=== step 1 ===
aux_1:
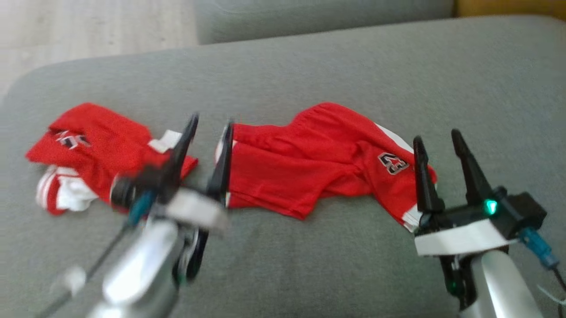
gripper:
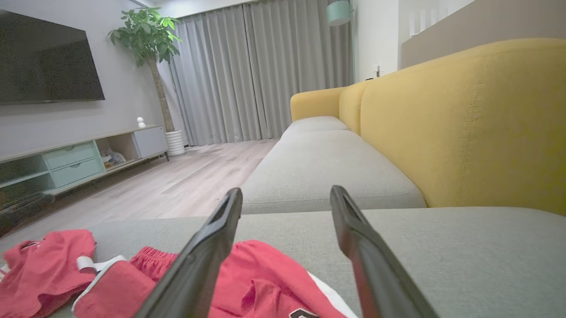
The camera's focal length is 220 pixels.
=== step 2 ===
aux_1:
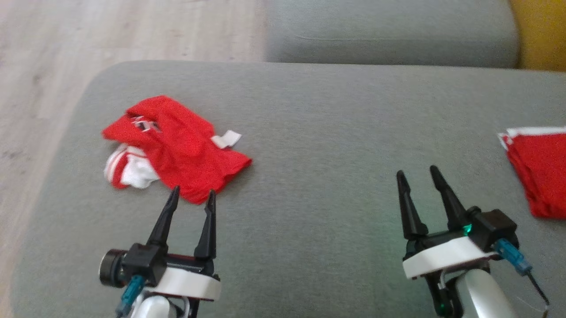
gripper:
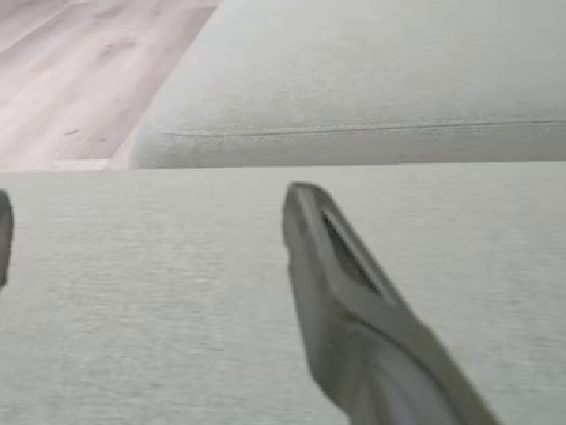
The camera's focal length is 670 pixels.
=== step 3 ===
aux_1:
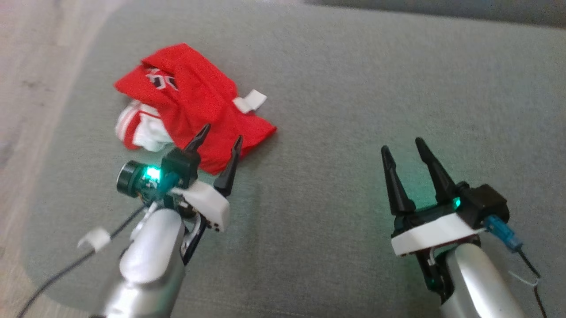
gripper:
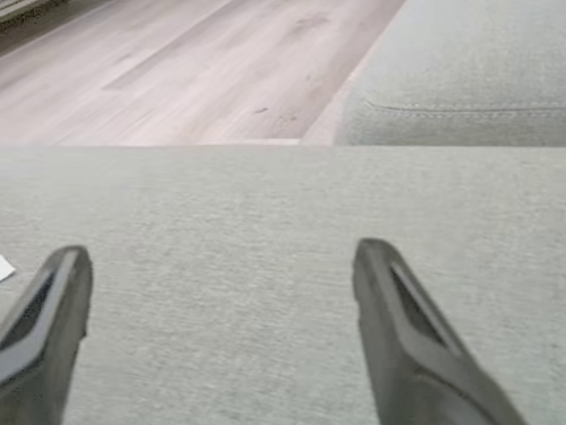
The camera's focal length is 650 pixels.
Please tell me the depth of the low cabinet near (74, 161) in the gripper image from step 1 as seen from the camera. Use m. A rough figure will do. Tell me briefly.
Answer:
Estimated at 1.8 metres.
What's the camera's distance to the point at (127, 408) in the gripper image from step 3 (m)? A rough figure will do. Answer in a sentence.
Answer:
Its depth is about 0.2 metres.
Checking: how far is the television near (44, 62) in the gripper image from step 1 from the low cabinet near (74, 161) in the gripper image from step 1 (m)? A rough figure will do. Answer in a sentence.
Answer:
They're about 0.9 metres apart.
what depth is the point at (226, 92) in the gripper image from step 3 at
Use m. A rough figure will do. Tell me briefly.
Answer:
Roughly 1.6 metres from the viewpoint.
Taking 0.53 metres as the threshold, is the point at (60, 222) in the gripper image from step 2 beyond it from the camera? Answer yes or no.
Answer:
No
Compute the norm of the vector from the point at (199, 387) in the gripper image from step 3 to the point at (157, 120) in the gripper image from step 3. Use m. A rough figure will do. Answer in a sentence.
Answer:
I'd say 1.4 metres.
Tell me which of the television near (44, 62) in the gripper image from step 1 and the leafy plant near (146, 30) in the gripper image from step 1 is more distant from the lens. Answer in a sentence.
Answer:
The leafy plant is further.
